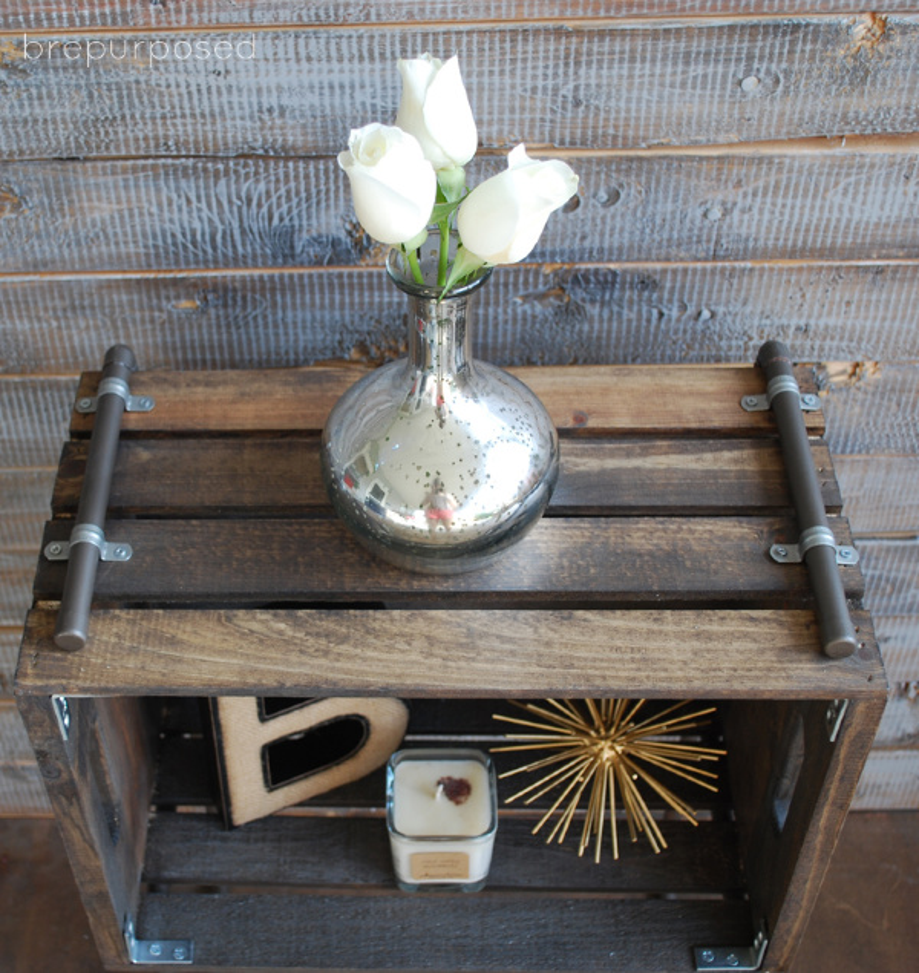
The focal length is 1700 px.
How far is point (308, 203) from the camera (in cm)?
106.2
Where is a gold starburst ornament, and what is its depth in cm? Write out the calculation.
Pixel: (607, 763)
Opposite edges: (493, 751), (723, 754)
Size in the image = √((723 - 493)² + (754 - 751)²) = 230 px
Actual size ≈ 15.0 cm
Depth = focal length · actual size / size in the image = 1700 · 15.0 / 230 = 110.9 cm
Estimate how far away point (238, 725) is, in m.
1.04
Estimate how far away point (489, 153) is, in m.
1.04
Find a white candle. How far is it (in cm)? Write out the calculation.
Pixel: (441, 817)
Opposite edges: (438, 751), (443, 884)
Size in the image = √((443 - 438)² + (884 - 751)²) = 133 px
Actual size ≈ 8.3 cm
Depth = focal length · actual size / size in the image = 1700 · 8.3 / 133 = 106.1 cm
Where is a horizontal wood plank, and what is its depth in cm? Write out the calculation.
Pixel: (454, 653)
Opposite edges: (25, 653), (876, 659)
Size in the image = √((876 - 25)² + (659 - 653)²) = 851 px
Actual size ≈ 45.0 cm
Depth = focal length · actual size / size in the image = 1700 · 45.0 / 851 = 89.9 cm
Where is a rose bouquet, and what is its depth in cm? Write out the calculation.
Pixel: (437, 180)
Opposite edges: (369, 124), (529, 250)
Size in the image = √((529 - 369)² + (250 - 124)²) = 204 px
Actual size ≈ 9.7 cm
Depth = focal length · actual size / size in the image = 1700 · 9.7 / 204 = 80.8 cm
